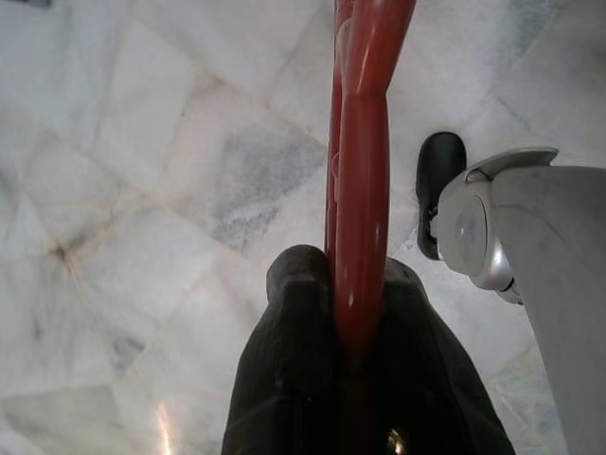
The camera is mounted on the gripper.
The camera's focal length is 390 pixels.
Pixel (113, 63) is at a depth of 65.7 cm.
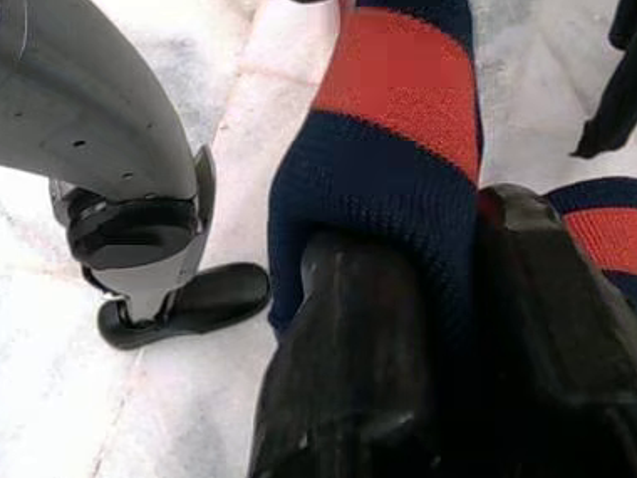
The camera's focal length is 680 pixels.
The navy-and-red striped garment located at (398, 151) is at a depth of 7.2 cm.
